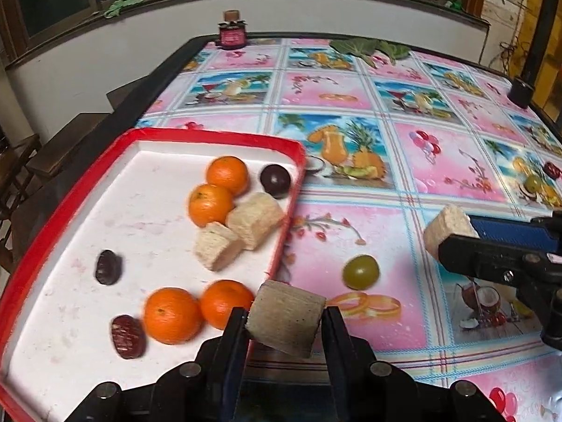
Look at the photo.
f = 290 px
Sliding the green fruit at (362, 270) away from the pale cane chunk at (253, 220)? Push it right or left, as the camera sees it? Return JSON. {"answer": "right"}
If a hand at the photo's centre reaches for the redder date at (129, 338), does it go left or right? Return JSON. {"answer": "left"}
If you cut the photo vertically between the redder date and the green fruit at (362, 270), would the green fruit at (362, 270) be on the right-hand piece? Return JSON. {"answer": "yes"}
